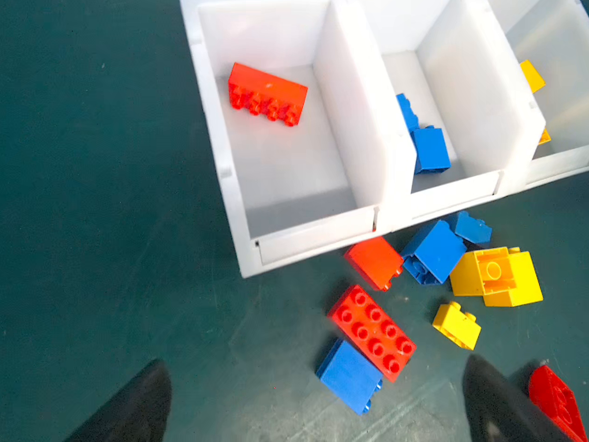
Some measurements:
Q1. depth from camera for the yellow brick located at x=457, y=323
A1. Approximately 25.7 centimeters

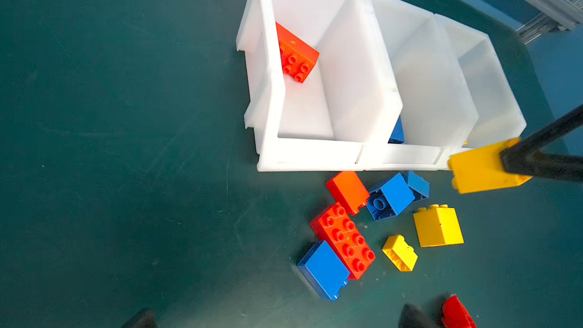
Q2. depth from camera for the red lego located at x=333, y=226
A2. Approximately 22.9 centimeters

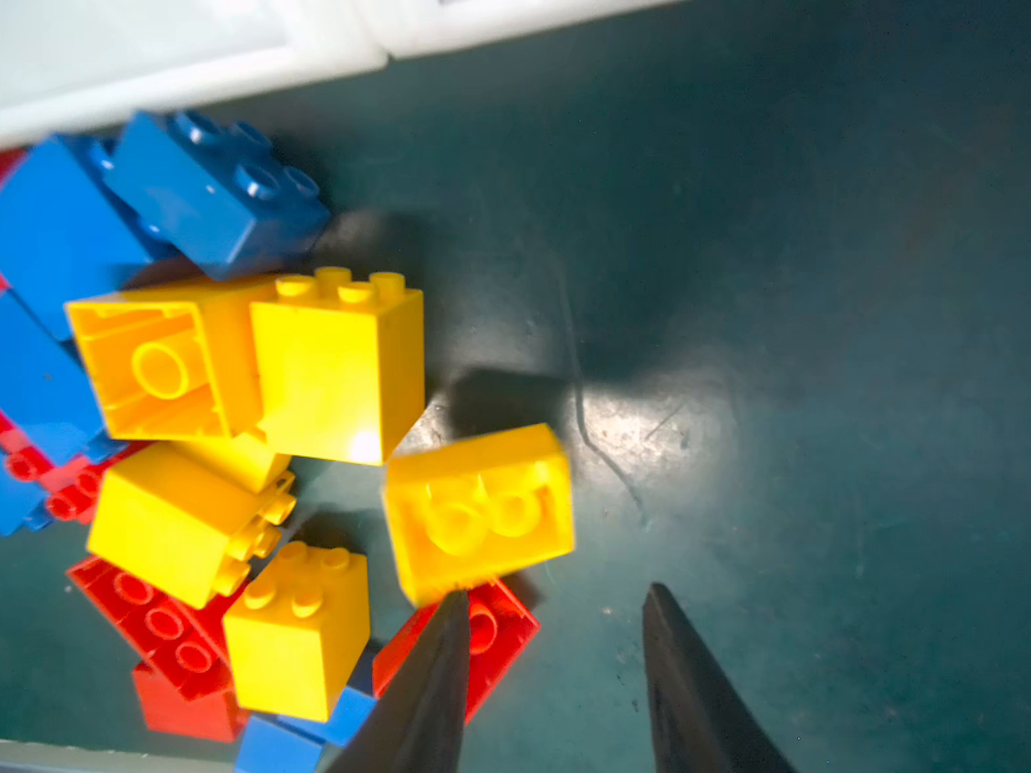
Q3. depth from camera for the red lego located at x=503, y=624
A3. Approximately 16.1 centimeters

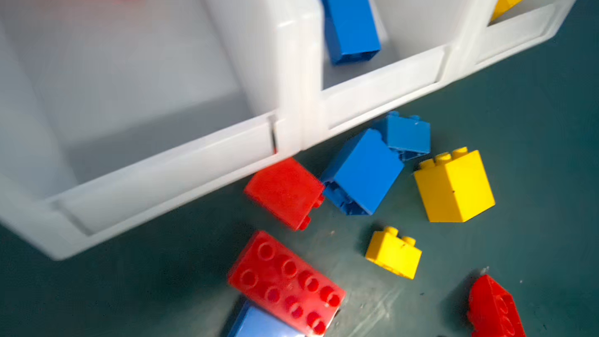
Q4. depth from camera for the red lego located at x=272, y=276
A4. Approximately 15.8 centimeters

